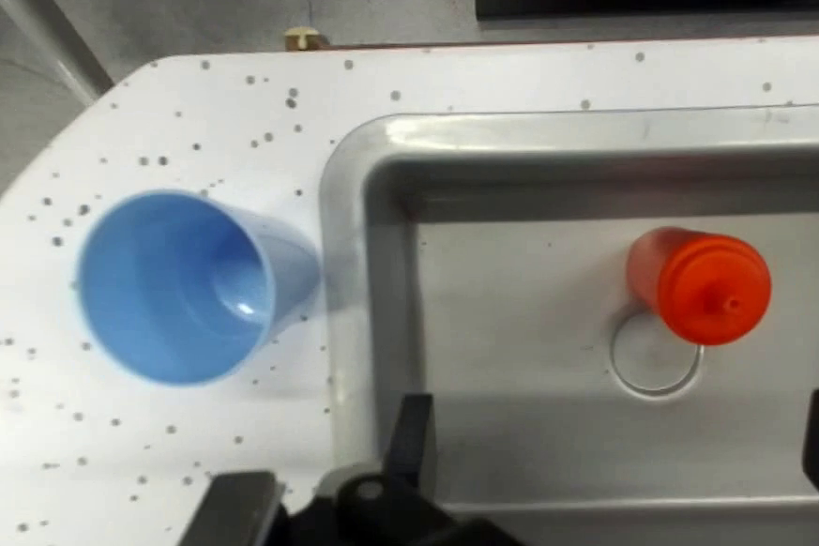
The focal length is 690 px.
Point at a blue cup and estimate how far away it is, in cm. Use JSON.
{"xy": [174, 287], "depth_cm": 21.1}
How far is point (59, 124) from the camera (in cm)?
77.4
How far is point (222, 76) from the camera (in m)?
0.225
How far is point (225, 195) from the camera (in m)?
0.233
